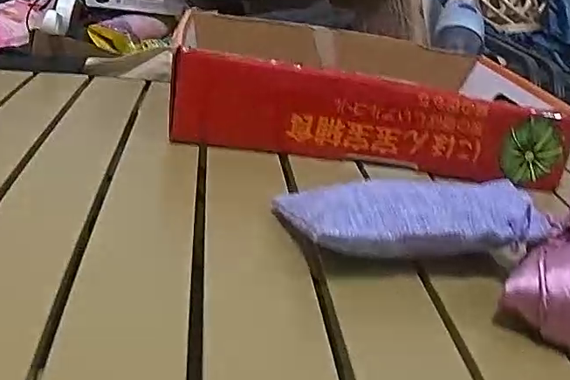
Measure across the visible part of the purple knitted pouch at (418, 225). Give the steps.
Physical size: about 4.3 cm
Opposite edges: (418, 181), (418, 260)
Apparent size = 260 - 181 = 79 px
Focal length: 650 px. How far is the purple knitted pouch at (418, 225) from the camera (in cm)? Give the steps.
Depth = focal length * physical size / apparent size = 650 * 4.3 / 79 = 35.4 cm
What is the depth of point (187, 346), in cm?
27.2
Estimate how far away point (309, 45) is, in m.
0.676
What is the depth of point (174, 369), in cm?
24.8
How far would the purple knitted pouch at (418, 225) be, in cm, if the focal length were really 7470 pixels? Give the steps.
Depth = focal length * physical size / apparent size = 7470 * 4.3 / 79 = 406.6 cm
